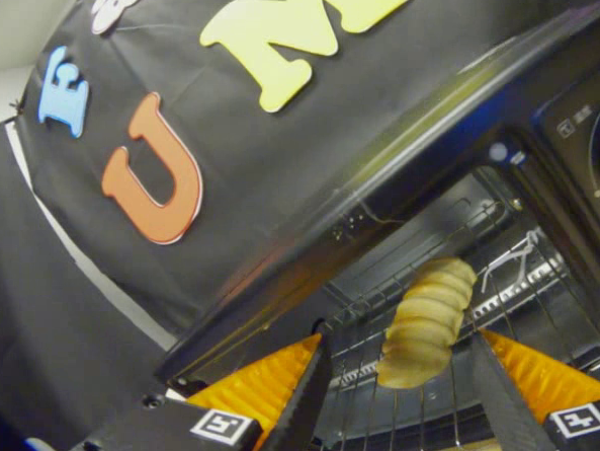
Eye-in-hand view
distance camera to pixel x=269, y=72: 20.9 inches
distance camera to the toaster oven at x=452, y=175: 3.1 inches
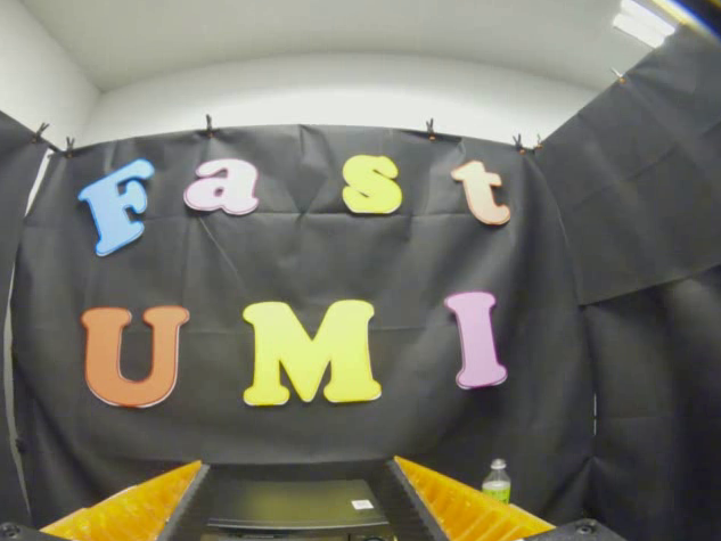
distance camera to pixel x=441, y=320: 41.0 inches
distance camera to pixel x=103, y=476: 24.7 inches
